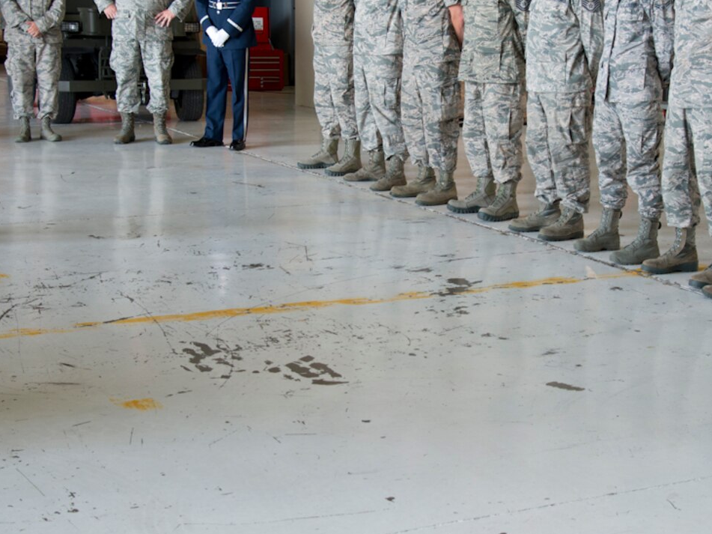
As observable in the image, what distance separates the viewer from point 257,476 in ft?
11.2

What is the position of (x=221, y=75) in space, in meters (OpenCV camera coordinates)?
(-1.09, -1.56, 9.84)

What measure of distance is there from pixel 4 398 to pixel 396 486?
147cm

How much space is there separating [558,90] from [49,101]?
17.3ft

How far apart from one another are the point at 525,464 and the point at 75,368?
1742 mm

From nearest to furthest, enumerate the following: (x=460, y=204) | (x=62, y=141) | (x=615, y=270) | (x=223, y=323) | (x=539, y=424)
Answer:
(x=539, y=424)
(x=223, y=323)
(x=615, y=270)
(x=460, y=204)
(x=62, y=141)

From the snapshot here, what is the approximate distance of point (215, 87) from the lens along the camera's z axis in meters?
9.93

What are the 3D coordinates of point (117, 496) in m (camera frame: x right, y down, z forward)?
(-0.63, 0.61, 3.29)

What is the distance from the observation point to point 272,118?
1253cm

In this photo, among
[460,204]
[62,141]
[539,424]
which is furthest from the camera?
[62,141]

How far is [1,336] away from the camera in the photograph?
4.77 meters

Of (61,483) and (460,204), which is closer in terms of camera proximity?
(61,483)

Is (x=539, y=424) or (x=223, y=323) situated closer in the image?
(x=539, y=424)

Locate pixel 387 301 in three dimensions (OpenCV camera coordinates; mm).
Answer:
(140, 150, 5330)

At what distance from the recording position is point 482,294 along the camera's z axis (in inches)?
214

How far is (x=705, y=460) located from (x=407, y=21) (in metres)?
4.52

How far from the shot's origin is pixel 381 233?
267 inches

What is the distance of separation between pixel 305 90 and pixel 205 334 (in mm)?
9761

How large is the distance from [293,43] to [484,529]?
13621mm

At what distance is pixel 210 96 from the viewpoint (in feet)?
32.8

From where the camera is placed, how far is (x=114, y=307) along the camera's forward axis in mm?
5202

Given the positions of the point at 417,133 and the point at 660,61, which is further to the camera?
the point at 417,133

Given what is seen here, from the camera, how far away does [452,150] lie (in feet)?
25.0
